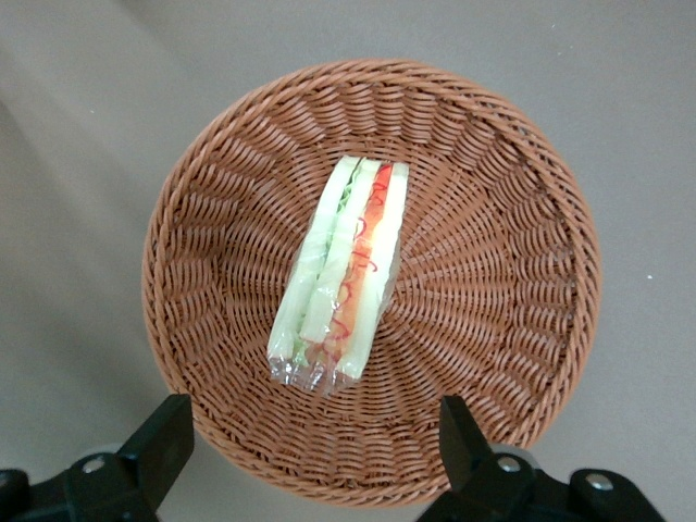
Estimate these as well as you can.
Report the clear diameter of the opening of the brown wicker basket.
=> 0.271 meters
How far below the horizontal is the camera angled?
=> 82°
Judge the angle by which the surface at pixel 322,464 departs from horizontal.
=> 57°
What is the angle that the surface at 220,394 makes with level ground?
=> 59°
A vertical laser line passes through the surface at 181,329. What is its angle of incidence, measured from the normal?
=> 61°
